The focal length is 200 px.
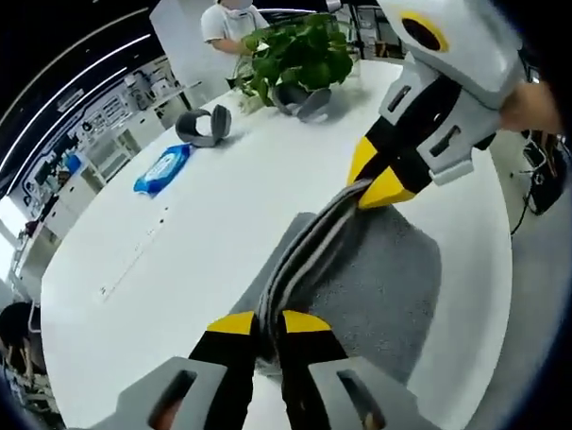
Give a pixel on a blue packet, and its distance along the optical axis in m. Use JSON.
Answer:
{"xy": [161, 168], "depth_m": 0.429}

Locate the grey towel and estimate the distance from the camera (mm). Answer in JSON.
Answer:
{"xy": [358, 283], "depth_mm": 141}

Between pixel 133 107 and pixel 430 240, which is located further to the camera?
pixel 133 107

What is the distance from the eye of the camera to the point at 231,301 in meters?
0.213

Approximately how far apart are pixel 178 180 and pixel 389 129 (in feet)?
1.445

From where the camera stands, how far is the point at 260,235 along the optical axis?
10.51 inches

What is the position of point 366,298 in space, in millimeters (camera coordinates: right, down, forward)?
(63, 64, 137)

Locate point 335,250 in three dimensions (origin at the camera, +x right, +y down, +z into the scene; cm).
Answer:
(3.7, 2.6, 14.3)

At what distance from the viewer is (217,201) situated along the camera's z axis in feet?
1.092

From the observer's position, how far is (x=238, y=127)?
20.97 inches

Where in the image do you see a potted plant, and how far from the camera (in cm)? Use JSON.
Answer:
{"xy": [296, 52], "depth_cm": 38.4}

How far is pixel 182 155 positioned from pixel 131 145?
2.259 meters

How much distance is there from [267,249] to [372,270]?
139 mm

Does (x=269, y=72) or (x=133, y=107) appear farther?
(x=133, y=107)

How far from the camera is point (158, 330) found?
19.5 centimetres

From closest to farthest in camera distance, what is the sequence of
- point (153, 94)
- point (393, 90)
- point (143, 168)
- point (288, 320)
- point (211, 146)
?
point (288, 320)
point (393, 90)
point (211, 146)
point (143, 168)
point (153, 94)

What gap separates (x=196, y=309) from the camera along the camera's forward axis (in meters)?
0.211

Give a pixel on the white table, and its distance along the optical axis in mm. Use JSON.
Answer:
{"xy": [197, 236], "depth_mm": 289}

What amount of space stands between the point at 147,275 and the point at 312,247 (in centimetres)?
28.2

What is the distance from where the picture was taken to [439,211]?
0.756 ft

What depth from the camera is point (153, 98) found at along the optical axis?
7.616 feet
